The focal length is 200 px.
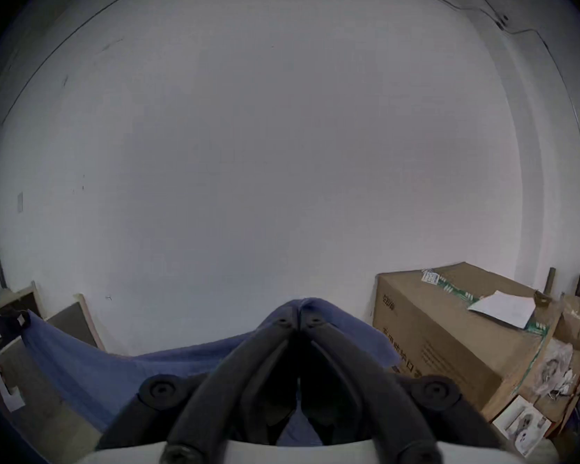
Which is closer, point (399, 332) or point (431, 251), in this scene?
point (399, 332)

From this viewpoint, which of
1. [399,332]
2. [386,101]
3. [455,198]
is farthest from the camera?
[455,198]

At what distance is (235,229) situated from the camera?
0.67 meters

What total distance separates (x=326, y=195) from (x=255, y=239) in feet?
0.95

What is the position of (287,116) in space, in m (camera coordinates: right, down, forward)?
(-0.012, -0.405, 0.619)

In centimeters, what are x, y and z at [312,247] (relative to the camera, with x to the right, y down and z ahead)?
(7.9, 5.6, 69.8)

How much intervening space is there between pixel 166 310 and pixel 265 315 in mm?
432

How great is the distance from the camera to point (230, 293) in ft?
2.31

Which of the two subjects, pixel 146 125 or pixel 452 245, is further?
pixel 452 245

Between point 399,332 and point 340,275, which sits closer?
point 399,332

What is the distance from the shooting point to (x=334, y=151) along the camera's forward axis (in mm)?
648

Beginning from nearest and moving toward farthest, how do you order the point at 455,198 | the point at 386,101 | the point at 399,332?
the point at 399,332 < the point at 386,101 < the point at 455,198

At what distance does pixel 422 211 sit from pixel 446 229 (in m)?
0.18

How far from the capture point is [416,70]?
1.925 ft

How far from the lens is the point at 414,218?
2.314 feet

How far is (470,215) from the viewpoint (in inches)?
28.43

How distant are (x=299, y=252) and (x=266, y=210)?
0.622 ft

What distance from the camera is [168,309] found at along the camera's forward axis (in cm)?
69.9

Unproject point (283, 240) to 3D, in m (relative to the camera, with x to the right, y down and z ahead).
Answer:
(-0.024, 0.031, 0.688)

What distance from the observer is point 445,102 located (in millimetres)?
616

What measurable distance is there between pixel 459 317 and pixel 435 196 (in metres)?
0.53

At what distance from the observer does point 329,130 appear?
2.081 ft

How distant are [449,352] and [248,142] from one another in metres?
0.85
